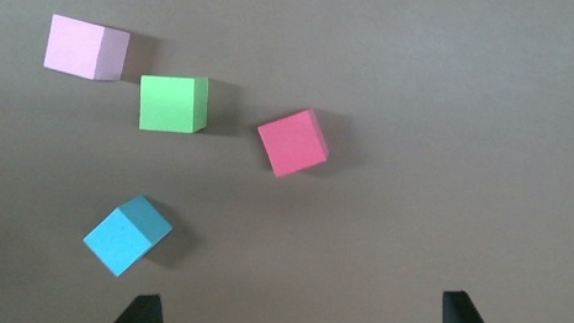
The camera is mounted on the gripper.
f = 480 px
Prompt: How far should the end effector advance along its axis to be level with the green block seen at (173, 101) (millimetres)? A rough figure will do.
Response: About 369 mm, forward only.

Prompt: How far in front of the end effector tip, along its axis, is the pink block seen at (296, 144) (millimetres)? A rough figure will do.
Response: Around 356 mm forward.

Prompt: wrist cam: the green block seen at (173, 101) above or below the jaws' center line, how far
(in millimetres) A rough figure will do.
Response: 44 mm up in the tool frame.

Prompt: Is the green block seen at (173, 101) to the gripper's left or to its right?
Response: Pretty sure it's left.

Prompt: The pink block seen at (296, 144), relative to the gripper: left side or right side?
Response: My answer: left.

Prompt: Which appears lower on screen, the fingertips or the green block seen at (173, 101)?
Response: In the image, the fingertips appear lower than the green block seen at (173, 101).

